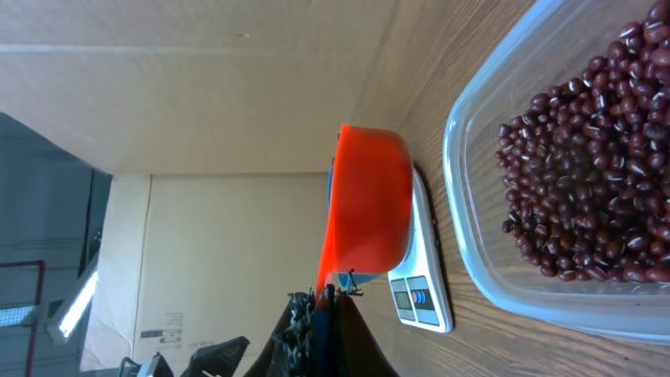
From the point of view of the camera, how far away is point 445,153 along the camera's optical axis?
204 millimetres

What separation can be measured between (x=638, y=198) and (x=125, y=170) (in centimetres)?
127.3

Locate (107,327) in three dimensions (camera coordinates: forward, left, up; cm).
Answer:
(114.1, 76.2, -47.6)

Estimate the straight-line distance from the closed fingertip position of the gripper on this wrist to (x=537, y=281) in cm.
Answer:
12.1

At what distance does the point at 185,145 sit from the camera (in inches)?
36.94

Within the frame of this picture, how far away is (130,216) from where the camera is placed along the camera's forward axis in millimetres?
1185

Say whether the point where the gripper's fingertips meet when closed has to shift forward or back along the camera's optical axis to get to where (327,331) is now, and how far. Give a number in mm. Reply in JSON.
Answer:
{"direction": "back", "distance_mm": 22}

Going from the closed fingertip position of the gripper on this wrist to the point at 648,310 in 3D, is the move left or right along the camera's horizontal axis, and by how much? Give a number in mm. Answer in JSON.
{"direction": "right", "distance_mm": 92}

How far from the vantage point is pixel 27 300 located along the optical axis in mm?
2827

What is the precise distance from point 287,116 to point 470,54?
55.4 centimetres

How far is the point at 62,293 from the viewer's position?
2.88 metres

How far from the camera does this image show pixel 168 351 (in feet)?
3.79

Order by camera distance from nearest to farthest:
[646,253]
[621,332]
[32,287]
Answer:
[621,332]
[646,253]
[32,287]

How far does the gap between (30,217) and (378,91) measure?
11.732 ft

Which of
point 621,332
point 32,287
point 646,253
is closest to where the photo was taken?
point 621,332

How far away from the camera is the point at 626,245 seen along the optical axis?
5.45 inches

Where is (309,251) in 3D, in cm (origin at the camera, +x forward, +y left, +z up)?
(123.9, 8.3, -23.6)

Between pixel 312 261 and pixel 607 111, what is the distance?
3.767ft

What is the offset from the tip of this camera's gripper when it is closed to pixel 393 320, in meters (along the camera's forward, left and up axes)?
(0.481, -0.104, -0.193)

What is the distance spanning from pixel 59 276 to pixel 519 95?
3.75m

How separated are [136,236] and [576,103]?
1316 millimetres

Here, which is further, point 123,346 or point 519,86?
point 123,346

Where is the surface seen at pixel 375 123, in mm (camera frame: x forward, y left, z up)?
(627, -79, 117)

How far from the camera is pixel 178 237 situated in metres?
1.20

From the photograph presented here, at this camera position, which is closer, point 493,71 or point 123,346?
point 493,71

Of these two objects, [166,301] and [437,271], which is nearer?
[437,271]

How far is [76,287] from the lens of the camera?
8.641ft
